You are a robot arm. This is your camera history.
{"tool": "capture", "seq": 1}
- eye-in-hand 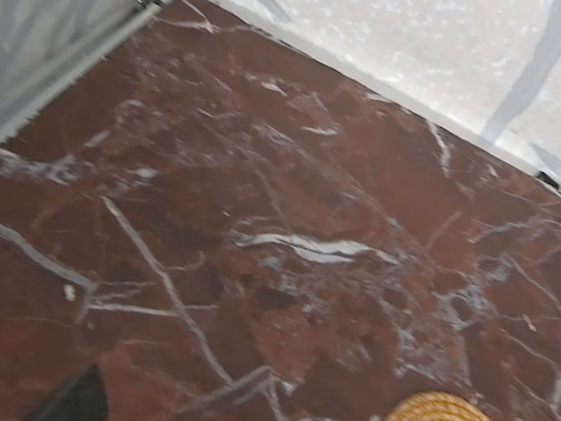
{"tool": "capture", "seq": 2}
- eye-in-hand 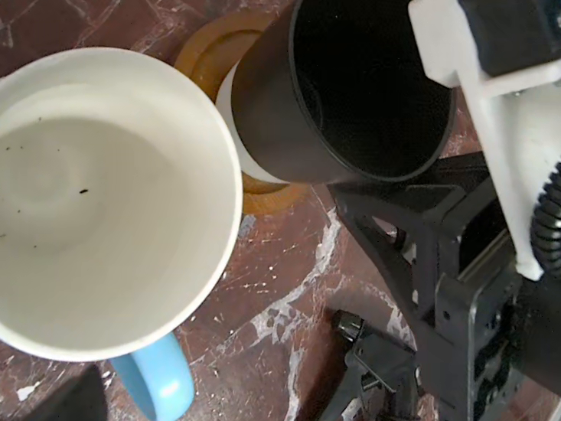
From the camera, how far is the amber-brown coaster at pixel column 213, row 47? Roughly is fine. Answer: The amber-brown coaster at pixel column 213, row 47 sits about 11 inches away.
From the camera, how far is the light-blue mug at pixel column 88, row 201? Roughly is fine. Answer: 10 inches from the camera.
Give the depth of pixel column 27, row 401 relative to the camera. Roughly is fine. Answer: Close to 10 inches.
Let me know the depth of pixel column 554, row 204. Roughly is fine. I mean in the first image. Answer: Around 19 inches.
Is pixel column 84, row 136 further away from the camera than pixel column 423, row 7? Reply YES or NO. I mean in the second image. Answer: YES
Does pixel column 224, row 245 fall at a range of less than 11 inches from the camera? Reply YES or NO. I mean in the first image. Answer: NO
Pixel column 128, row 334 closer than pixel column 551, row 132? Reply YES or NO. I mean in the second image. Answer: NO
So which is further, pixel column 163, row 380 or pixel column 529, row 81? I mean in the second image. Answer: pixel column 163, row 380
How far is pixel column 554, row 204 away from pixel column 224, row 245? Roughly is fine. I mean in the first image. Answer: My estimate is 13 inches.
